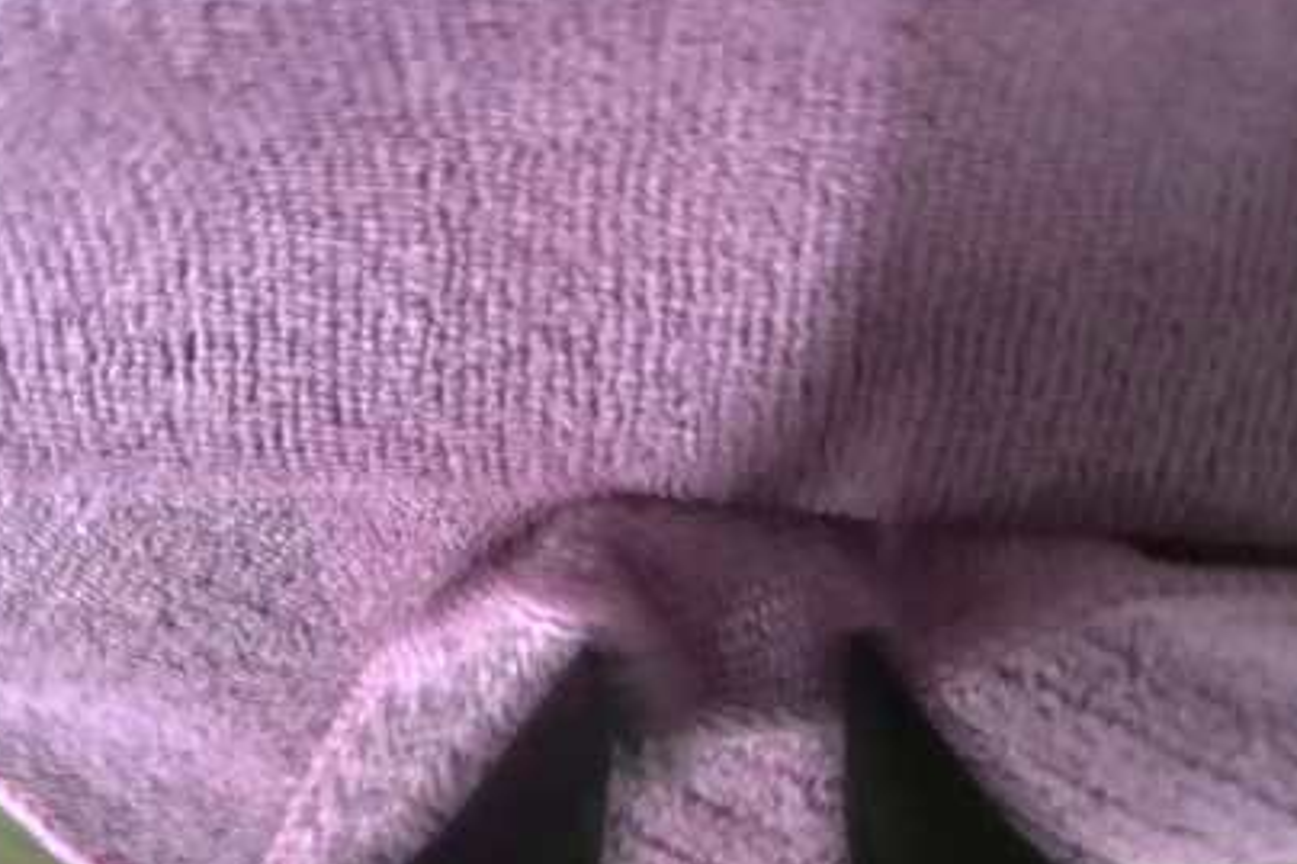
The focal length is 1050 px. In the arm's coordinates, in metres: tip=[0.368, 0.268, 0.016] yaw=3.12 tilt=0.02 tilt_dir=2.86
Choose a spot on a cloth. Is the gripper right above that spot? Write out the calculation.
Cloth: pixel (505, 207)
Where the gripper would land: (709, 618)
Error right in the picture ~ -0.019 m
Error up in the picture ~ 0.041 m
Picture right, in the arm's axes = (cos(yaw), sin(yaw)) = (cos(3.12), sin(3.12)) = (-1.000, 0.022)
Picture up, in the arm's axes = (-sin(yaw), cos(yaw)) = (-0.022, -1.000)
Move = error right * picture right + error up * picture up = -0.019 * (-1.000, 0.022) + 0.041 * (-0.022, -1.000) = (0.018, -0.041) m
Goal = tip + move = (0.368, 0.268) + (0.018, -0.041) = (0.386, 0.227) m
Length of the move = sqrt(0.018**2 + (-0.041)**2) = 0.045 m
Lined up (within 0.02 m)? 0.045 >= 0.02, so no
